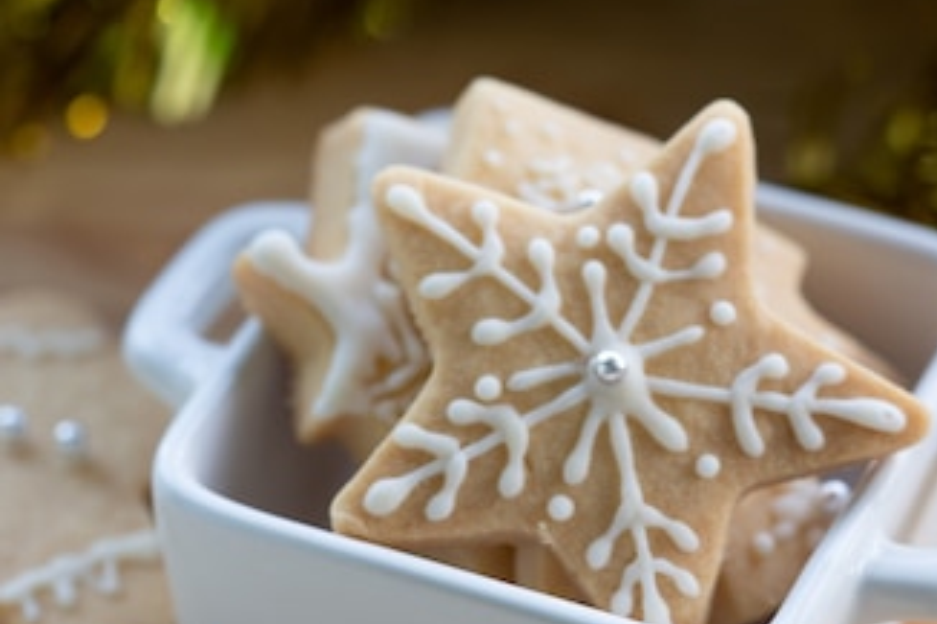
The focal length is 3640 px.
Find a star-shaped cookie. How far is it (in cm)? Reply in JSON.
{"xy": [605, 378], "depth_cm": 48.1}
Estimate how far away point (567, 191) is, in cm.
51.3
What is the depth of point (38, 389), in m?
0.557
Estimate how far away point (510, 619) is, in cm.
47.5
